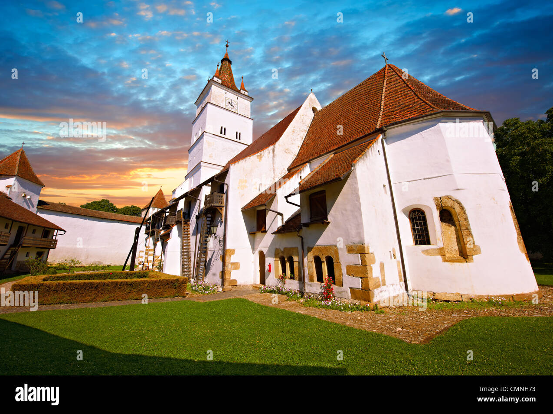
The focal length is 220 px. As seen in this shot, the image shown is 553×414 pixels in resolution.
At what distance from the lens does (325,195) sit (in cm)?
1054

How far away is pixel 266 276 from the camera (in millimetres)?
13898

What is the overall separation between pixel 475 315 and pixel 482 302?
1381 millimetres

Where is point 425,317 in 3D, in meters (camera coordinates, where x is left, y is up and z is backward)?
(-5.09, -3.77, -7.58)

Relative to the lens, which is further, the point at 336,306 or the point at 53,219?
the point at 53,219

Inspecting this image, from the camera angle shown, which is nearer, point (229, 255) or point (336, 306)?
point (336, 306)

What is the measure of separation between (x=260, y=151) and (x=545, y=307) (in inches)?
615

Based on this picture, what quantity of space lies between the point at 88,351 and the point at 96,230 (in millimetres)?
37791

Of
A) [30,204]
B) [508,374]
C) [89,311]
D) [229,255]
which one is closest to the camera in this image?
[508,374]

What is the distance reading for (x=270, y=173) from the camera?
1654 cm

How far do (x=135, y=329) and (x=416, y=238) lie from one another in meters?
11.6

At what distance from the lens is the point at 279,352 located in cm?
471

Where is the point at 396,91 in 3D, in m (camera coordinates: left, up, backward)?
(-6.95, 6.72, -12.86)

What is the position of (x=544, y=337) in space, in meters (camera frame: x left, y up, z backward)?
(-6.11, -2.98, -5.06)

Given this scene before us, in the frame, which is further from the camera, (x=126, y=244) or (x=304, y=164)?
(x=126, y=244)

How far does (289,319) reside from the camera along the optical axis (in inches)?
291

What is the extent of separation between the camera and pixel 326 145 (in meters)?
14.5

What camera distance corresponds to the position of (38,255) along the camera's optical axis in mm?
26037

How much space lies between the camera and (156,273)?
53.7 feet

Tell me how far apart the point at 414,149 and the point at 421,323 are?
7699 millimetres

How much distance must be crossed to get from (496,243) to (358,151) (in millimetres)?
6512

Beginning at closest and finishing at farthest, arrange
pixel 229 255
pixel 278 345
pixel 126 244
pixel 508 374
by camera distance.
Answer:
pixel 508 374 < pixel 278 345 < pixel 229 255 < pixel 126 244
